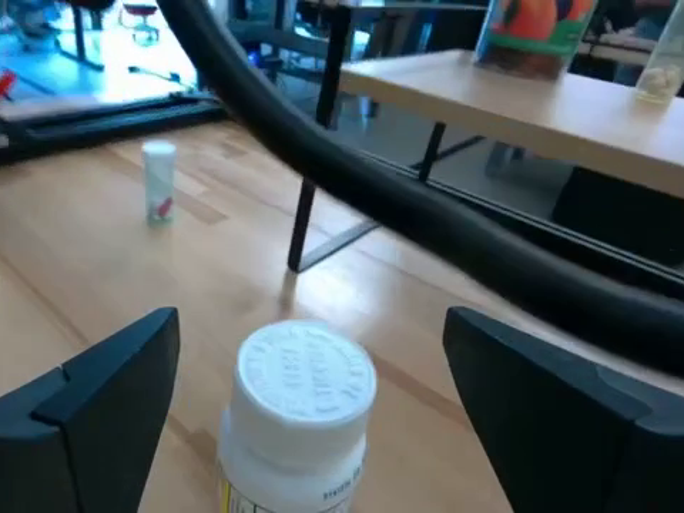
Question: Before approaching the white-capped bottle located at x=294, y=403, how far must I move horizontally and vertically to be lined up? Answer in inches. Tell me briefly.
Answer: Approximately 0 inches to the left and 1 inch down.

